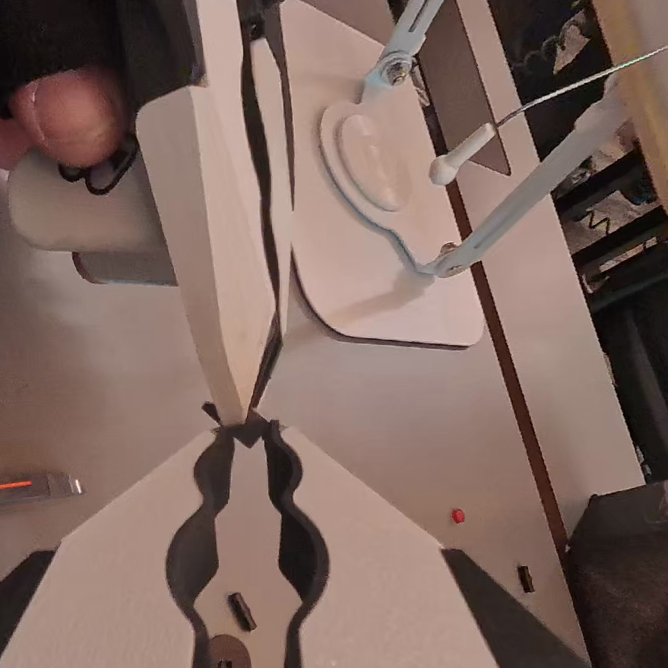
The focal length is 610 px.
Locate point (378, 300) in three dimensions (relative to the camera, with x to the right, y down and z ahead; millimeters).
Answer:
(24, -15, 376)

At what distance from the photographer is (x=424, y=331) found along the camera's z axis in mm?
395

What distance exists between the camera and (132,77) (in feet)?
0.415

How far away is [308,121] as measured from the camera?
1.312ft

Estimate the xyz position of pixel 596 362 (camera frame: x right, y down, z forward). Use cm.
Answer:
(22.1, 3.2, 56.9)

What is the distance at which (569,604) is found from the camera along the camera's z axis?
1.279 feet

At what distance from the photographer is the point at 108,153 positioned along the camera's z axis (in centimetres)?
14.0

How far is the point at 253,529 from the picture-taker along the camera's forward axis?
0.248 m

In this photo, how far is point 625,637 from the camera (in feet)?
1.235

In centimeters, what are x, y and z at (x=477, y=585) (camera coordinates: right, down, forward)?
(2.1, 3.6, 8.5)

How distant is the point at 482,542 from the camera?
35.5cm

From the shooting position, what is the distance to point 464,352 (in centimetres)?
42.6
